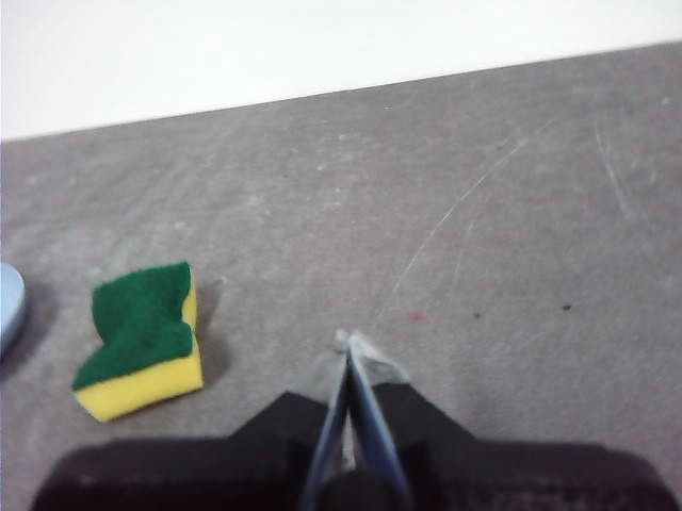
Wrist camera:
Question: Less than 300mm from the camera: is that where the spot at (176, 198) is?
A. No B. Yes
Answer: A

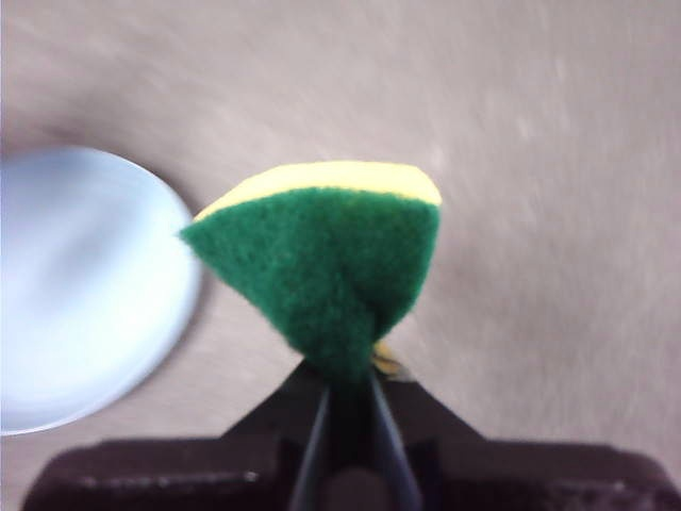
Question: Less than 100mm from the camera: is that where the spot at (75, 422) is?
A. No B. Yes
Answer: A

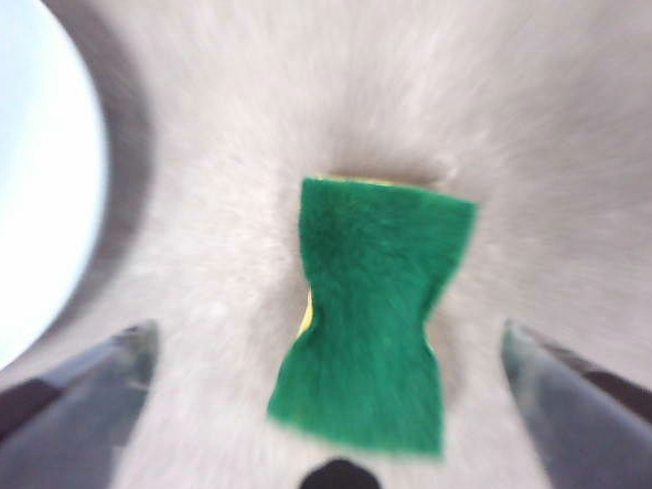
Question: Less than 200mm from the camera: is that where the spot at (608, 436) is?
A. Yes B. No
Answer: A

